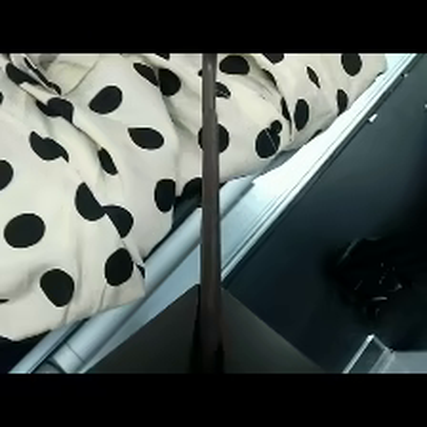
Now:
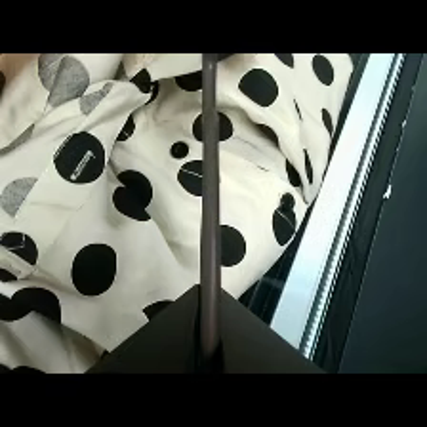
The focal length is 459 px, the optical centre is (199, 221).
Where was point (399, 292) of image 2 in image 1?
[349, 191]
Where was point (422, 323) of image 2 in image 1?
[362, 217]
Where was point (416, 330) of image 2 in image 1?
[355, 221]
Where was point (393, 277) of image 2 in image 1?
[348, 180]
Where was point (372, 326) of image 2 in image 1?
[318, 207]
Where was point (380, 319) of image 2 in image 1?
[327, 204]
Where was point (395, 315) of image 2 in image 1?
[341, 205]
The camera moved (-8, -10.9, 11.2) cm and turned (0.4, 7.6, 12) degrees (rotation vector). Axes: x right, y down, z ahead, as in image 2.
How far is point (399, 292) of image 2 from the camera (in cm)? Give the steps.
Match in image 1: (349, 191)
Lens distortion: small
Corrected for the turn = (349, 191) rotated by (-0.4, -7.6, -12) degrees = (276, 172)
Parallax in x = 276 - 399 = -123 px
Pixels from centre = 276 - 199 = 77 px
Depth = (focal length · move right - pixels from centre · move ahead) / parallax = (459 · (-8) - 77 · 11.2) / (-123) = (-3672 - 862.4) / (-123) = -4534.4 / (-123) = 36.9 cm
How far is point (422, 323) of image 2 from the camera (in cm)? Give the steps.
Match in image 1: (362, 217)
Lens distortion: small
Corrected for the turn = (362, 217) rotated by (-0.4, -7.6, -12) degrees = (293, 194)
Parallax in x = 293 - 422 = -129 px
Pixels from centre = 293 - 199 = 94 px
Depth = (focal length · move right - pixels from centre · move ahead) / parallax = (459 · (-8) - 94 · 11.2) / (-129) = (-3672 - 1052.8) / (-129) = -4724.8 / (-129) = 36.6 cm
